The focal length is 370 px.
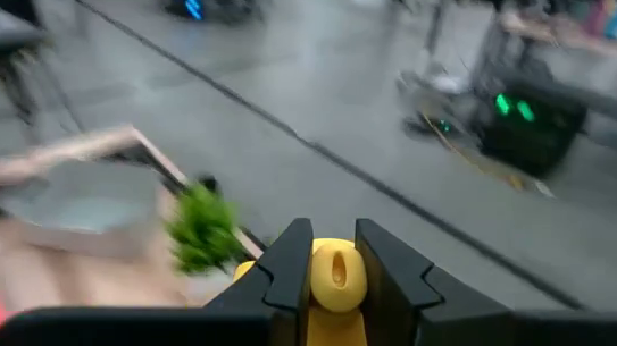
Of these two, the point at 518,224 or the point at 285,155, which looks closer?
the point at 518,224

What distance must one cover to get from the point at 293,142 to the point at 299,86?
0.949m

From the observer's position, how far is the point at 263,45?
4.146 metres

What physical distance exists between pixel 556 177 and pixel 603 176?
37.4 centimetres

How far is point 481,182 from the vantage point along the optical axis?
2378 mm

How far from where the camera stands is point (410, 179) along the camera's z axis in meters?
2.323

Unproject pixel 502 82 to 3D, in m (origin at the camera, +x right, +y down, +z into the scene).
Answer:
(1.323, -0.620, 2.545)

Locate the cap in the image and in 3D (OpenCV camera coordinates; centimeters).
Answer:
(335, 272), at (0.7, 2.5, 9.2)

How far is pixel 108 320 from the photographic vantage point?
0.034 metres

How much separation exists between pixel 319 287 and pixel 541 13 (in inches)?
116.67

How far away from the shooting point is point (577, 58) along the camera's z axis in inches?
109.65

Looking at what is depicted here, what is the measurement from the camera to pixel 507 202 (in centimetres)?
222.3

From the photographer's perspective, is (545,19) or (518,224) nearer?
(518,224)

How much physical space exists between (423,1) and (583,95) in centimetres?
384.9

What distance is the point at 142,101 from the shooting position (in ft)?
9.165

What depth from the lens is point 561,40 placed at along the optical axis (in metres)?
2.169

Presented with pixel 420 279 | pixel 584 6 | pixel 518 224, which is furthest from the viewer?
pixel 584 6

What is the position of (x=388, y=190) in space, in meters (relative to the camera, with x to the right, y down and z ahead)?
(0.470, 0.101, 2.210)
